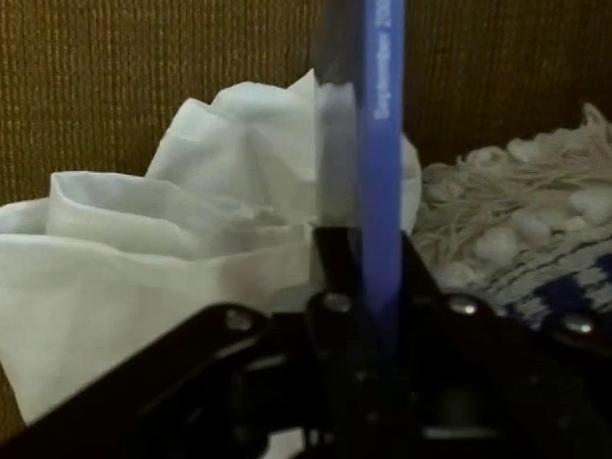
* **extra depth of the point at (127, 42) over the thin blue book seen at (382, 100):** 0.181m.
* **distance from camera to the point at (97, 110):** 0.322m.
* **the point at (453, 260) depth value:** 0.283m.
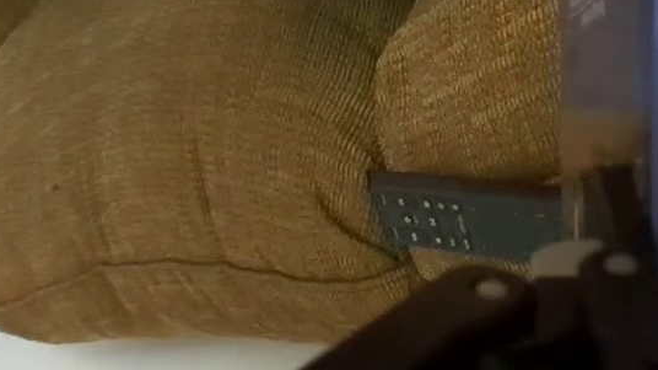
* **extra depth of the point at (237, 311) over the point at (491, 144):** 0.257m.
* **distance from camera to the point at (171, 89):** 0.688m.
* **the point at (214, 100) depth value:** 0.646m.
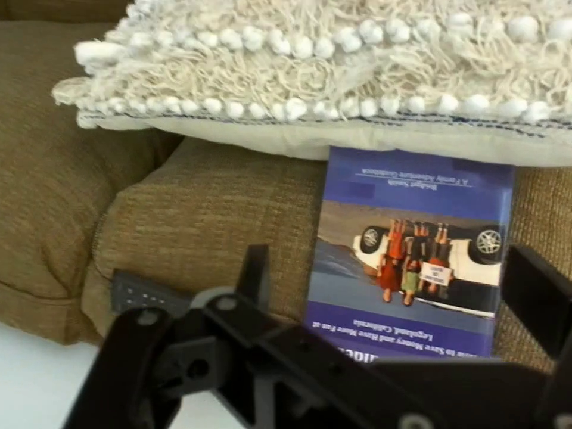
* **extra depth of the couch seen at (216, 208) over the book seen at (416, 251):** 0.064m.
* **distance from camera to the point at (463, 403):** 0.082m.
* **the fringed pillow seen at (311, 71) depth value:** 0.318m.
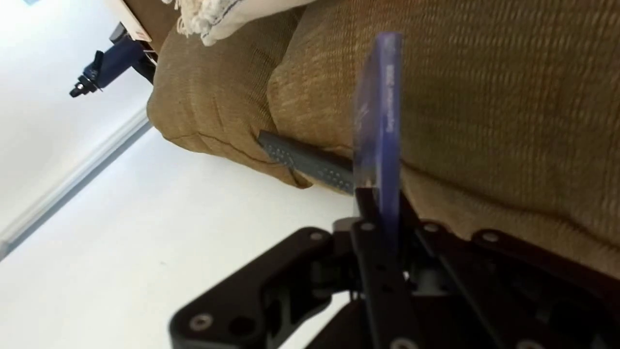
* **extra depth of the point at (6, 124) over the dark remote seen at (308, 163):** 1.735m.
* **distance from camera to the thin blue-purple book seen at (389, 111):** 0.131m.
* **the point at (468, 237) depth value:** 0.304m.
